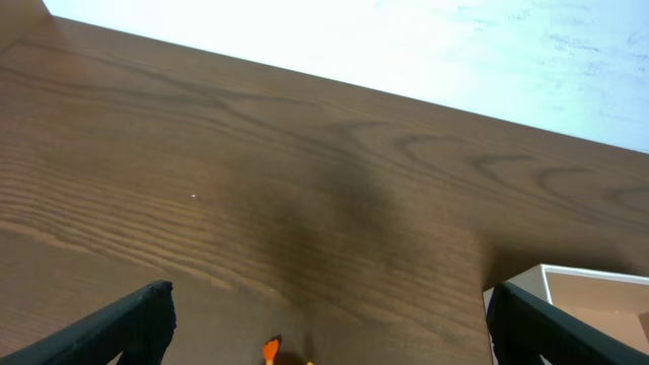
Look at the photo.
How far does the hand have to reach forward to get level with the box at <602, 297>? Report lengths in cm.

17.7 centimetres

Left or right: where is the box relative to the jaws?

right

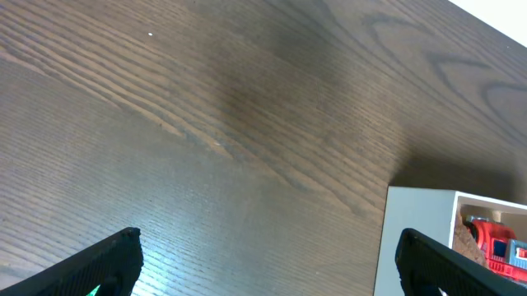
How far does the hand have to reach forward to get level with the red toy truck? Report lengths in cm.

14.9 centimetres

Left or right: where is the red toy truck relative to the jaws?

right

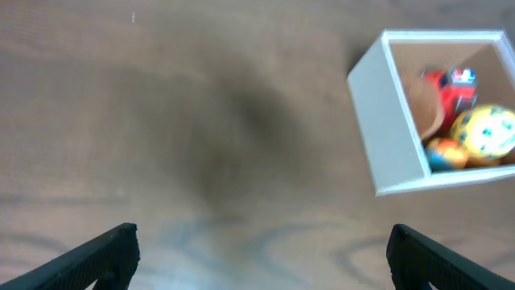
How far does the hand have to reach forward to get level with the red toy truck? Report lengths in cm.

28.8 centimetres

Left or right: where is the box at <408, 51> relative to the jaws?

right

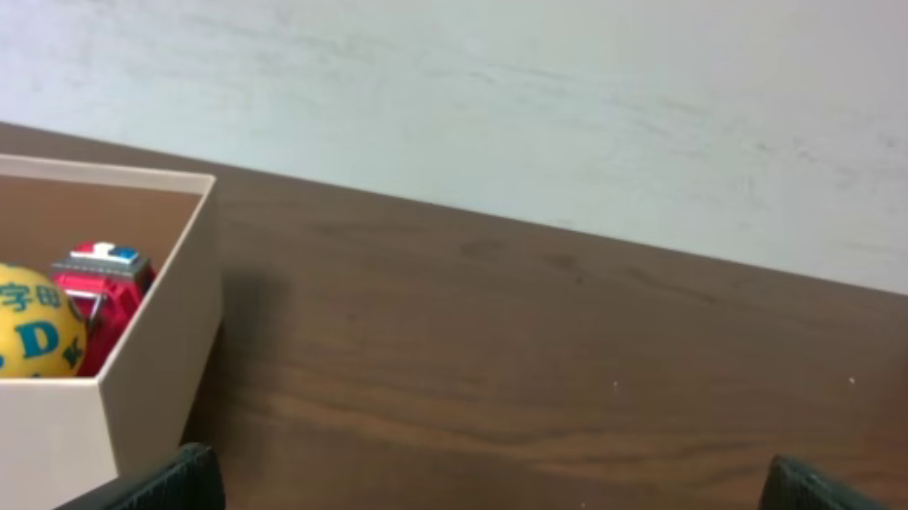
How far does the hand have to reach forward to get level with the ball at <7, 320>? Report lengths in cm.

10.8 centimetres

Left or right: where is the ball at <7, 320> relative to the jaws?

left

